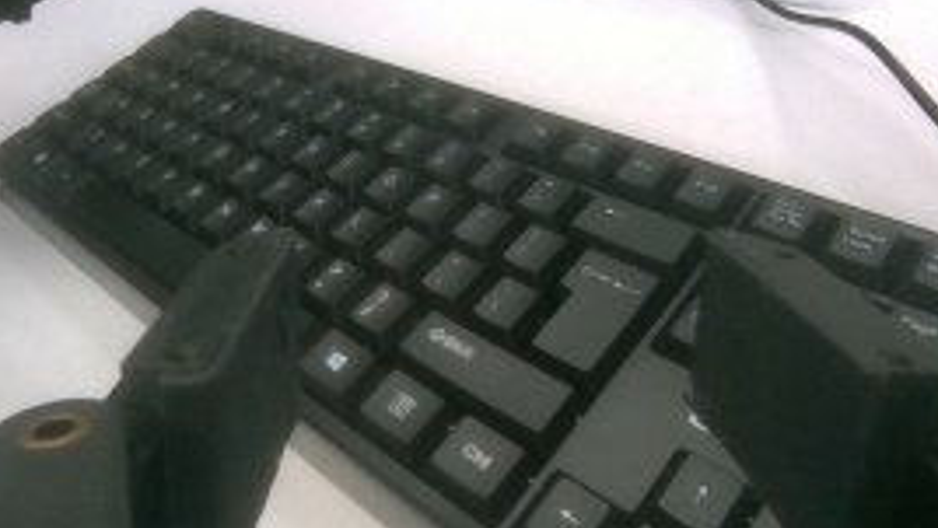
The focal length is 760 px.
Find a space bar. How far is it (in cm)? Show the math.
Position in the image: (155, 253)
Endpoints: (109, 261), (147, 211)
Span in pixels = sqrt((147 - 109)^2 + (261 - 211)^2) = 63 px
Physical span: about 2.1 cm
Depth = focal length * physical span / span in pixels = 760 * 2.1 / 63 = 25.3 cm
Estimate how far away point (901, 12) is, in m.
0.283
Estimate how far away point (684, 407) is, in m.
0.170
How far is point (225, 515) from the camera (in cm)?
6.7
